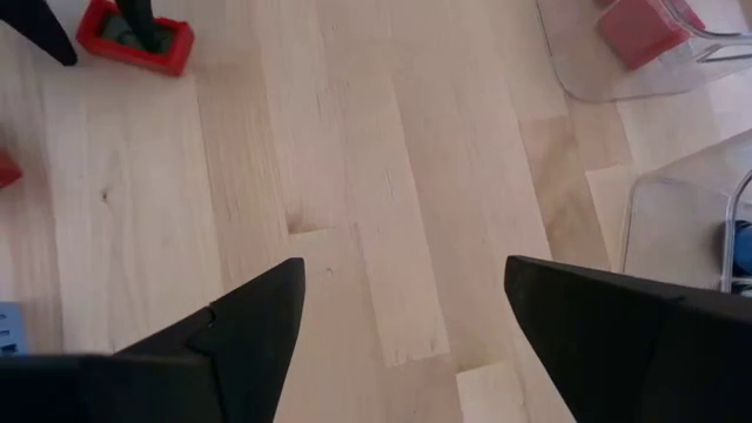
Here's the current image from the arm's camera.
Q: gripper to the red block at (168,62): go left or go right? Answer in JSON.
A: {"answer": "left"}
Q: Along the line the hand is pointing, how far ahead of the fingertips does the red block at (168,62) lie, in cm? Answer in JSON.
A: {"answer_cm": 17.7}
